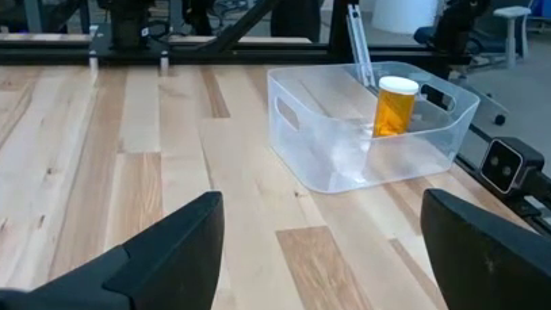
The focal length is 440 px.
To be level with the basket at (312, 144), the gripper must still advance 27.7 cm.
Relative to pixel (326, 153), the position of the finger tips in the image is lower.
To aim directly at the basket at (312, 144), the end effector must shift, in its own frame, down.
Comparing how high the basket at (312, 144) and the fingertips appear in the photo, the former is higher.
